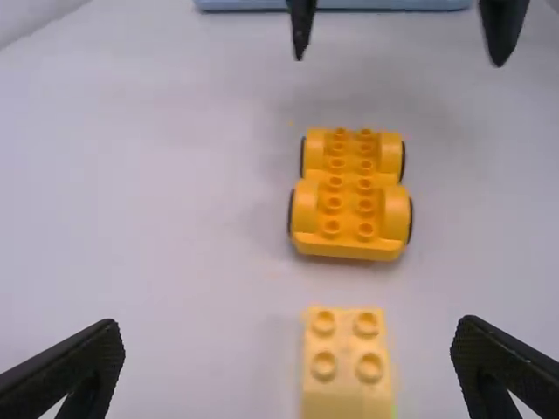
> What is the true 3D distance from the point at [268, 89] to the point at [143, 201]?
roughly 6.2 in
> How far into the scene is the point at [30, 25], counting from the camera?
The camera is 18.8 in from the point at [30, 25].
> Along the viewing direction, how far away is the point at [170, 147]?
10.0 in from the camera.
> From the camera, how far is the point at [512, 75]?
It's about 12.0 in away.
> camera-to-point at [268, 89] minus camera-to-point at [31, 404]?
It's 9.7 in farther away.
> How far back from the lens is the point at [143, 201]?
Close to 8.5 in.
